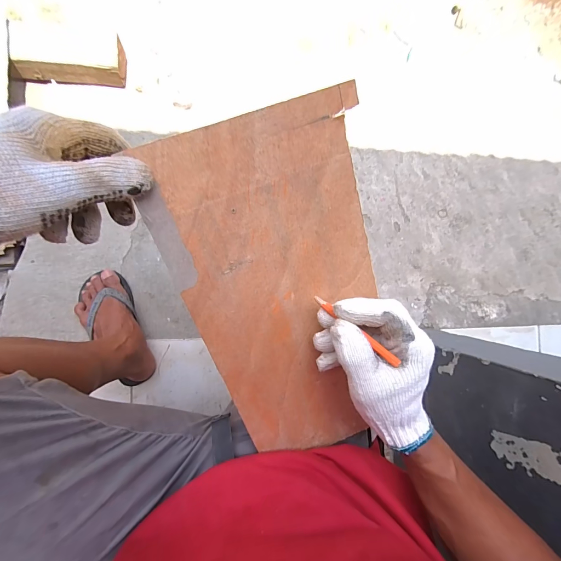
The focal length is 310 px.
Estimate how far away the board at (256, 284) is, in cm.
31.1
